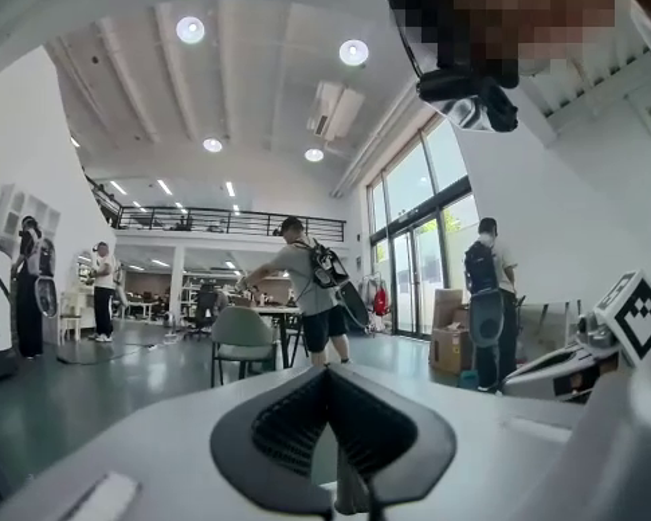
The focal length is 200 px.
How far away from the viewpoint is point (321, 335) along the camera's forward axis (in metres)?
1.768

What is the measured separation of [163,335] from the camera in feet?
11.599

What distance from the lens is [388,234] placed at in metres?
5.034

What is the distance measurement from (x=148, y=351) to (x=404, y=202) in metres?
5.809

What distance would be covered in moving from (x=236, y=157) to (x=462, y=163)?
678.4 centimetres

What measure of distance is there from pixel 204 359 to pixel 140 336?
6.836ft

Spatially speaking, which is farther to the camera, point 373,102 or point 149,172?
point 149,172

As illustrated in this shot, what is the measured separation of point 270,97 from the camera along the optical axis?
4.655 metres

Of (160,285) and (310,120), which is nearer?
(310,120)

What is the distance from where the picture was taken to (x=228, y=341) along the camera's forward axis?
124.4 cm

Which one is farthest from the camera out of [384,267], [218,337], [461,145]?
[384,267]

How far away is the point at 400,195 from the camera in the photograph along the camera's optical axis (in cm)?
480.3

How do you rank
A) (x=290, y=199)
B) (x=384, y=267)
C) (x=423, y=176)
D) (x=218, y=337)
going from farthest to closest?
(x=290, y=199), (x=384, y=267), (x=423, y=176), (x=218, y=337)

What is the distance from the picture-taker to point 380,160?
16.849 feet

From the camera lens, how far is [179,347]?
9.219 ft

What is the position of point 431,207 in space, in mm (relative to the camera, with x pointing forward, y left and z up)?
(3694, -2096, 1060)

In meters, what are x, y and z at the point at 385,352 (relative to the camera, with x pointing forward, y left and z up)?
(3.043, -0.983, -1.494)

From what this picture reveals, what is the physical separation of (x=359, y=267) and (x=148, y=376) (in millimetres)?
5413

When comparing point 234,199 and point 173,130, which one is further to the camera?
point 234,199

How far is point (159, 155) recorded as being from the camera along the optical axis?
548.5cm

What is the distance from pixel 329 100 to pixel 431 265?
14.142ft

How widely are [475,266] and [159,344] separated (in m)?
4.556

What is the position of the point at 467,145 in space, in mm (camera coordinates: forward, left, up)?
(2555, -2217, 1808)
